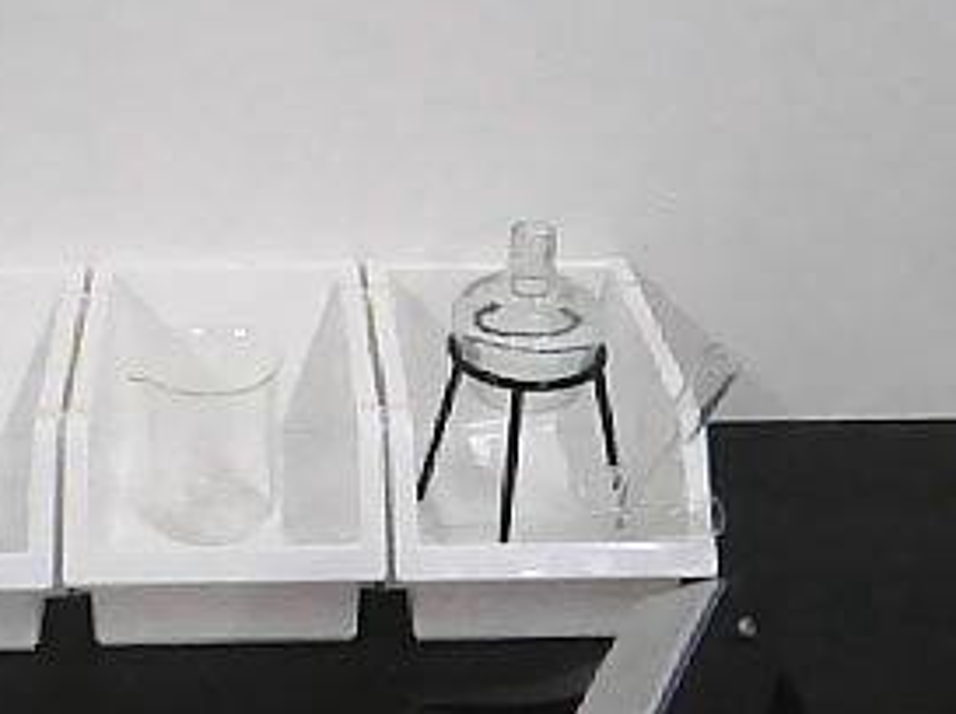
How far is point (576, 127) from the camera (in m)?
0.976
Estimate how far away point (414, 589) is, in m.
0.833
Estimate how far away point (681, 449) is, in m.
0.837
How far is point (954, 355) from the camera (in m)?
1.055
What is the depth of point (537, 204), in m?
0.990
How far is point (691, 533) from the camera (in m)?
0.827
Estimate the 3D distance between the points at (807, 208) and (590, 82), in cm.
15.1
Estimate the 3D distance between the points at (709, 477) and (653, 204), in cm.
21.7
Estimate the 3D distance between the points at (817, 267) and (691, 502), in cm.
24.6
